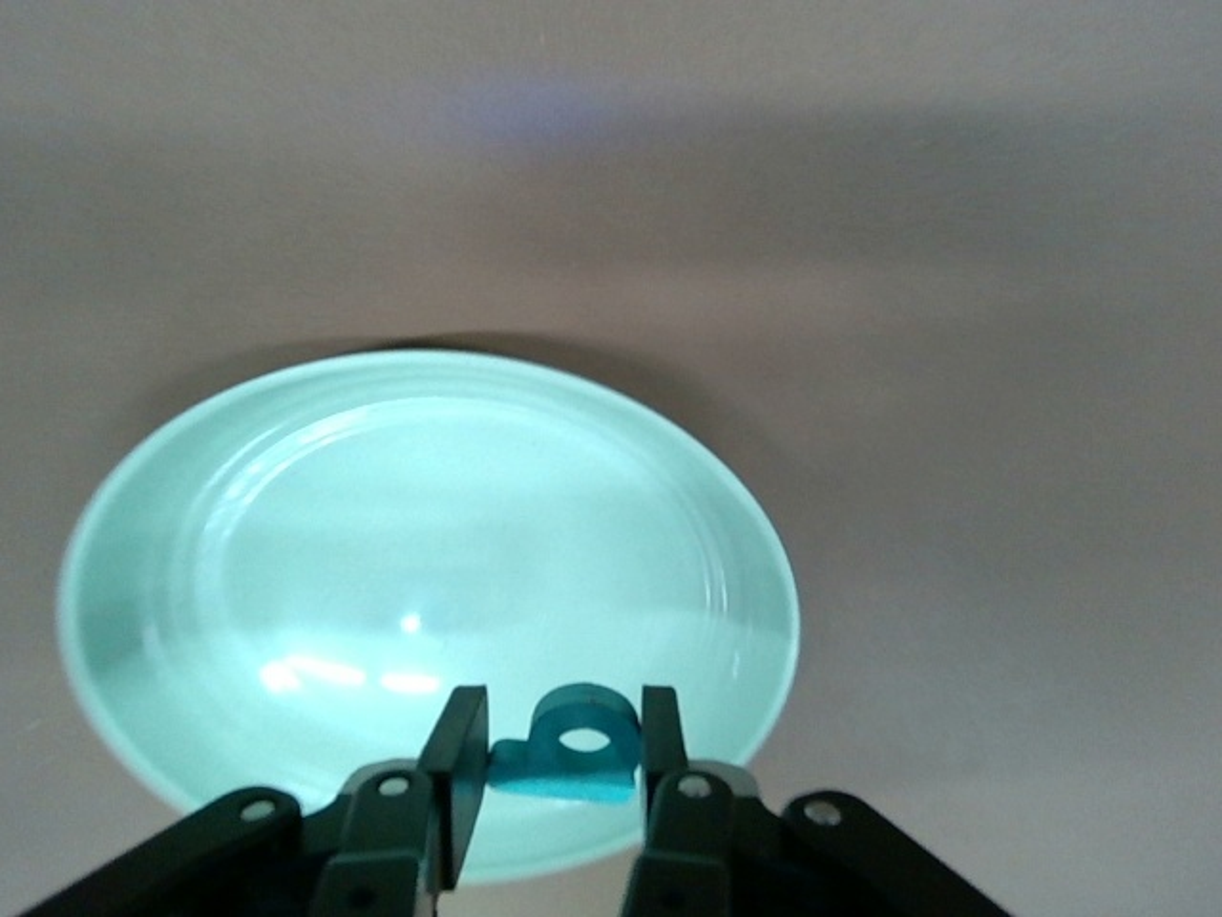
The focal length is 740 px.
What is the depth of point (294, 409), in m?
0.177
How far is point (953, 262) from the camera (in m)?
0.183
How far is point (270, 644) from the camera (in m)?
0.222
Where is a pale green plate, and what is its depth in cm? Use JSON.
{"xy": [358, 535], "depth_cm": 20.6}
